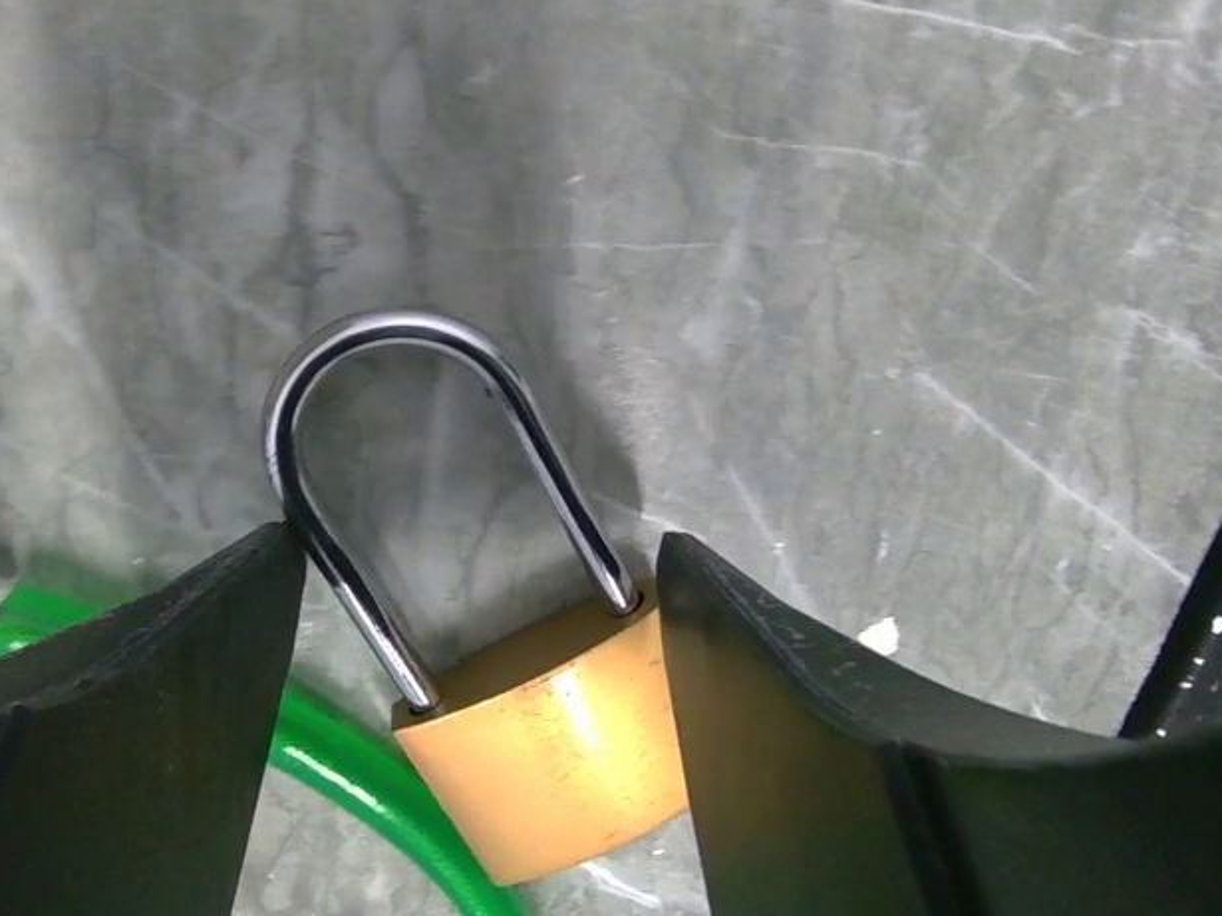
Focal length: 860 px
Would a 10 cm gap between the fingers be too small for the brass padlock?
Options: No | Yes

No

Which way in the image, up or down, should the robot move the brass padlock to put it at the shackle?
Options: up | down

up

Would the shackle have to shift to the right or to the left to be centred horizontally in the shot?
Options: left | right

right

